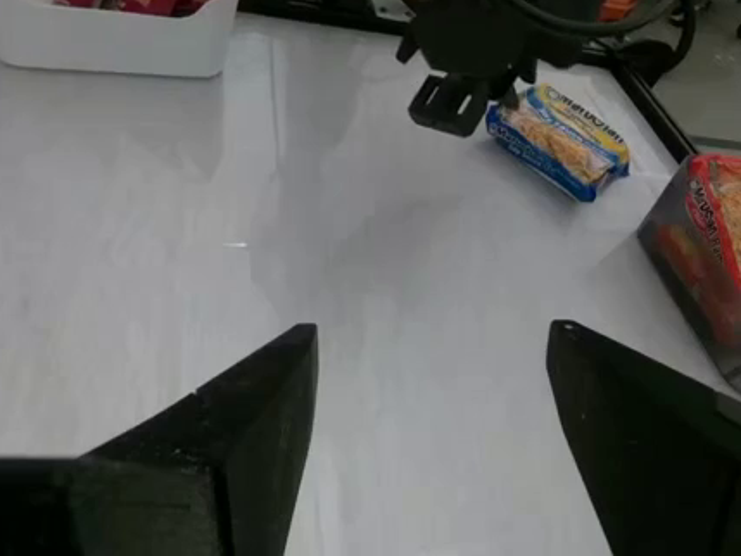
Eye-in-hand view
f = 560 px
Query: How much should the hand move up or down, in its own frame, to line up with the white tray at (x=42, y=35) in millimetres? No need to be exact.
Result: up 59 millimeters
Query: Report the distance the white tray at (x=42, y=35) lies ahead of the fingertips along the gripper's heading. Measure in millimetres. No need to be exact.
Result: 345 millimeters
Query: Does the white tray at (x=42, y=35) lie on the left-hand or right-hand side of the gripper?
Result: left
